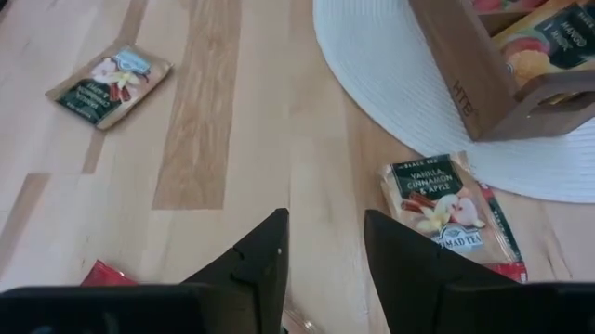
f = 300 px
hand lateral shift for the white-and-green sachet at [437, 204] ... right by 0.078 meters
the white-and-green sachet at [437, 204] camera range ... 0.191 meters
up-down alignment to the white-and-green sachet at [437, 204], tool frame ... down by 0.033 meters
